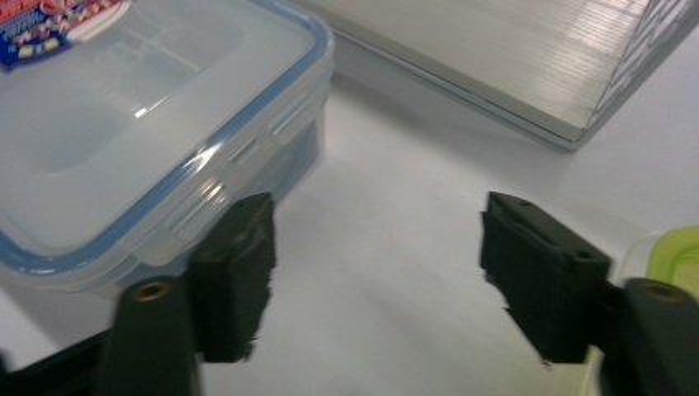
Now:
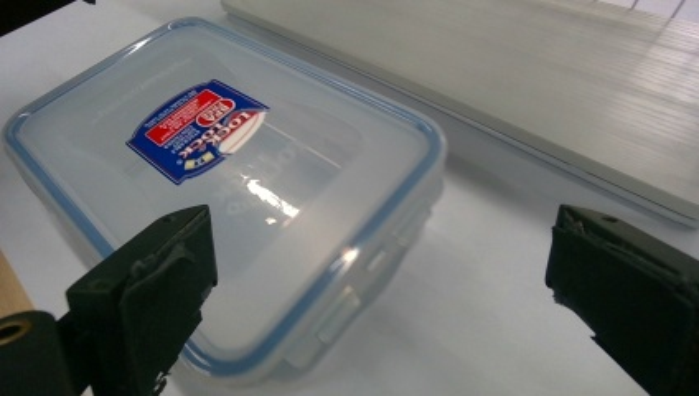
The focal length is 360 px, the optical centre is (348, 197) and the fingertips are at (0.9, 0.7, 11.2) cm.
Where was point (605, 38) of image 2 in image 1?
out of view
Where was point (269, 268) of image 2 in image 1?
[113, 164]
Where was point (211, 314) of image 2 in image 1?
[37, 208]
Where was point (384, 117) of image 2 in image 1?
[268, 15]
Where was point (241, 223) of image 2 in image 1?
[84, 115]
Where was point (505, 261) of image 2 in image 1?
[407, 186]
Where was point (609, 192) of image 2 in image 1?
[503, 119]
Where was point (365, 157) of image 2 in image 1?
[243, 51]
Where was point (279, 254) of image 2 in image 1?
[126, 150]
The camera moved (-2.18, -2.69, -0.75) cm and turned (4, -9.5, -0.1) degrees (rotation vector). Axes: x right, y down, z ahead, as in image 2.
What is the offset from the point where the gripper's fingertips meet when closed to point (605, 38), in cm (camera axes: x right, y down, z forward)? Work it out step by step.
Same point in image 1: out of view, so can't triangulate
Depth: about 24.3 cm
Right of the camera: about 17.6 cm
Down from the camera: about -10.9 cm
From the fingertips = (right, down, depth) - fingertips = (17.6, -10.9, 24.3) - (0.9, 0.7, 11.2) = (16.7, -11.6, 13.1) cm
Between the fingers? no
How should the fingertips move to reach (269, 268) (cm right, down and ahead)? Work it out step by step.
Same point in image 1: (113, 164)
Lens distortion: small
Without the rotation = (113, 164) rotated by (-4, 9.5, 0.1) degrees = (191, 191)
Parallax in x = 191 - 269 = -78 px
Pixels from centre = 191 - 348 = -157 px
Depth = (focal length * move right - pixels from centre * move ahead) / parallax = (360 * (-2.18) - (-157) * (-0.75)) / (-78) = (-784.8 - 117.75) / (-78) = -902.55 / (-78) = 11.6 cm
Right of the camera = (x - centre x) * depth / focal length = (269 - 348) * 11.6 / 360 = -2.5 cm
Down from the camera = (y - centre y) * depth / focal length = (268 - 197) * 11.6 / 360 = 2.3 cm
From the fingertips = (right, down, depth) - fingertips = (-2.5, 2.3, 11.6) - (0.9, 0.7, 11.2) = (-3.4, 1.6, 0.4) cm
Between the fingers? maybe
